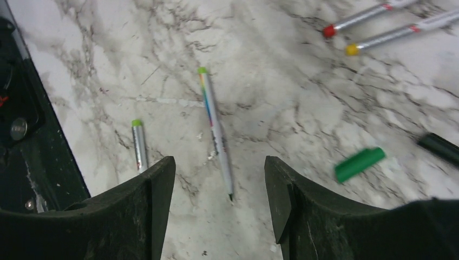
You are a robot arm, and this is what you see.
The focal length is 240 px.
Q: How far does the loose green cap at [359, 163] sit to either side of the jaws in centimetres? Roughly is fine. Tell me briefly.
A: Probably 11 centimetres to the right.
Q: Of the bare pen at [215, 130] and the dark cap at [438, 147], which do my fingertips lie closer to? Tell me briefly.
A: It's the bare pen that's closer.
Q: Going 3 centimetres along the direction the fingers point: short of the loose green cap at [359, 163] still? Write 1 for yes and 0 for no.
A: 0
